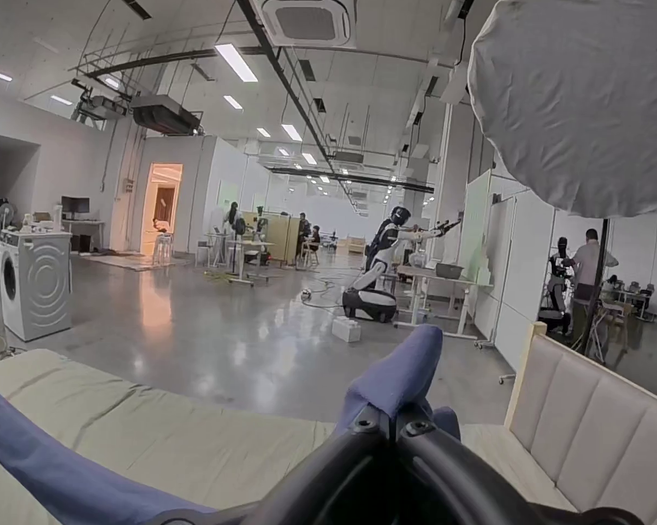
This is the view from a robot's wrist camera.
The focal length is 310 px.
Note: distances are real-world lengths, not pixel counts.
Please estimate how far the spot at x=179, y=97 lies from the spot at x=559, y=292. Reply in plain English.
Around 8.56 meters, point to point.
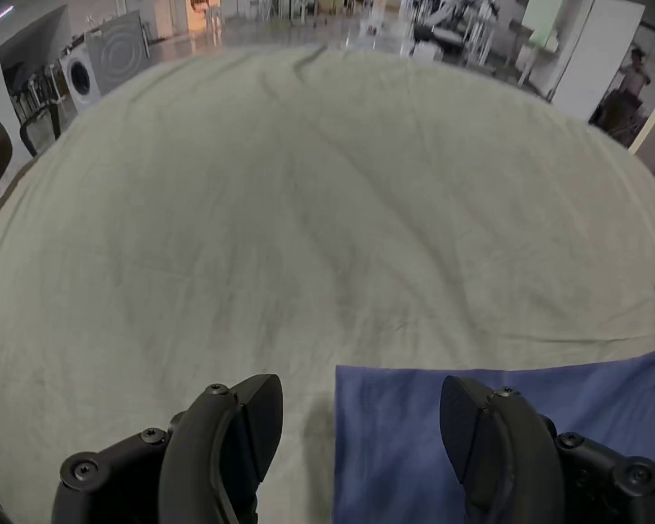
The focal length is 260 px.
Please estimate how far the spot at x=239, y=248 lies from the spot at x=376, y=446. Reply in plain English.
Around 0.16 meters, point to point.
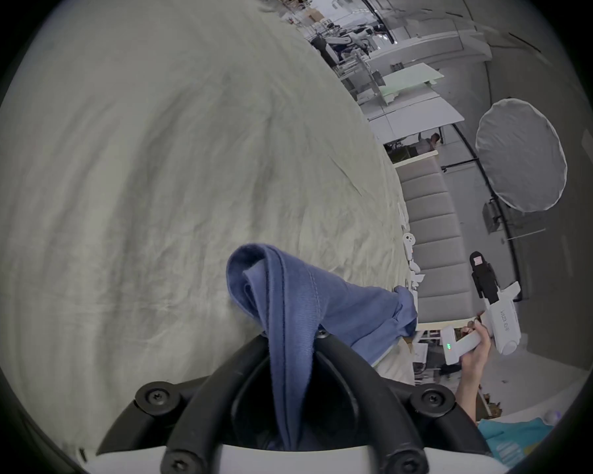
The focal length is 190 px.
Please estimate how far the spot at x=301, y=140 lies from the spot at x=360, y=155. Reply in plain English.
Around 0.30 meters, point to point.
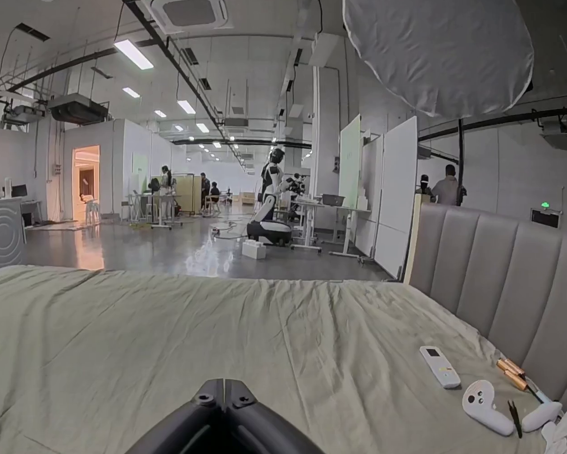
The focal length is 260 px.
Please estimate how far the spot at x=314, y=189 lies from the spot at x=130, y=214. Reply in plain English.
Around 4.61 meters, point to point.
